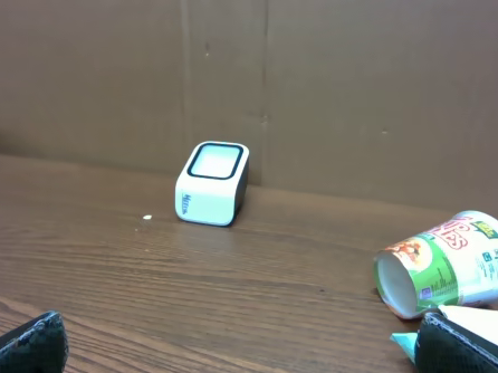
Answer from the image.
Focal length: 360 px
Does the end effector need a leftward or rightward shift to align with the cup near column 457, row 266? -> right
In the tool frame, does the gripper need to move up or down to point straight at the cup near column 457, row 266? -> down
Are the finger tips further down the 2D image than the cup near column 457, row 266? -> yes
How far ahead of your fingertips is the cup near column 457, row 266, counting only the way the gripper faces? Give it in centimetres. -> roughly 20.3 cm
